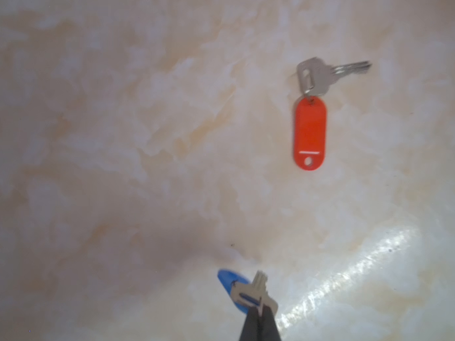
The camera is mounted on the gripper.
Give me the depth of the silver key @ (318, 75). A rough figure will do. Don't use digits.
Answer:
One hundred sixty millimetres.
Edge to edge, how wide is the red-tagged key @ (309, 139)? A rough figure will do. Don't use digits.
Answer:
Twenty-two millimetres.
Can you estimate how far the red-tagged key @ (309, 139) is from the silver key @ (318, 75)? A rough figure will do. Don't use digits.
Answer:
Forty-five millimetres.
